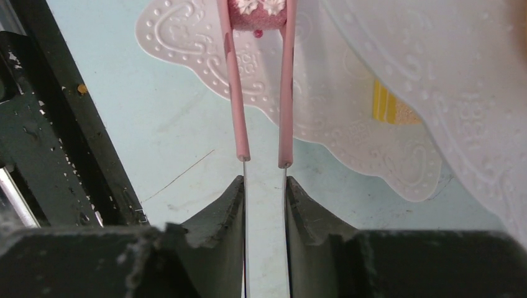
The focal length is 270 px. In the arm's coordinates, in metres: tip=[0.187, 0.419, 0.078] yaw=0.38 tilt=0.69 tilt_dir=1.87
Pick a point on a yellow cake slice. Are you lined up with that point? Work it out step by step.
Yellow cake slice: at (392, 112)
Going straight down, the gripper lands at: (260, 154)
Gap right in the picture ≈ 0.095 m
Gap up in the picture ≈ 0.035 m
Picture right, in the arm's axes = (cos(yaw), sin(yaw)) = (cos(0.38), sin(0.38)) = (0.929, 0.371)
Picture up, in the arm's axes = (-sin(yaw), cos(yaw)) = (-0.371, 0.929)
Move = gap right * picture right + gap up * picture up = 0.095 * (0.929, 0.371) + 0.035 * (-0.371, 0.929) = (0.075, 0.068) m
Target = tip + move = (0.187, 0.419) + (0.075, 0.068) = (0.262, 0.487) m
Distance to move = sqrt(0.075^2 + 0.068^2) = 0.101 m
Lined up (within 0.02 m)? 0.101 >= 0.02, so no
